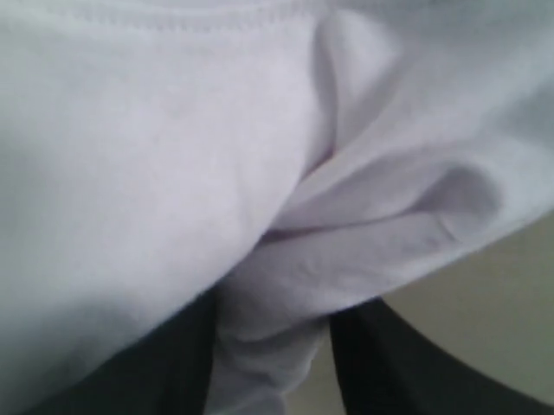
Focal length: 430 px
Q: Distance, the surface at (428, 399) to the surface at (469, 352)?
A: about 0.048 metres
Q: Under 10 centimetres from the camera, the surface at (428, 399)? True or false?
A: true
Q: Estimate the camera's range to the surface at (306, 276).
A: about 0.097 metres
